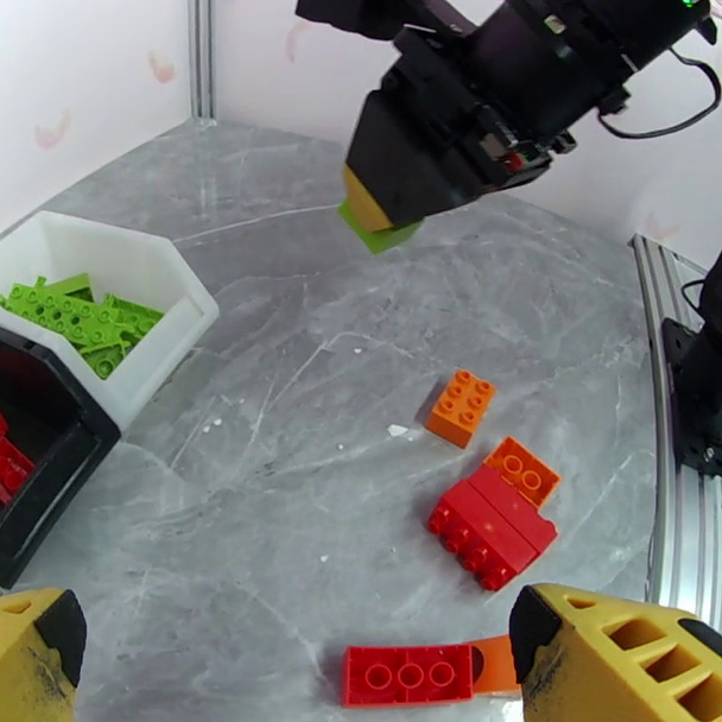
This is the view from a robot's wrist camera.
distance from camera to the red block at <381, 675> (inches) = 8
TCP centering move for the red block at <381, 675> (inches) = right by 1, down by 6
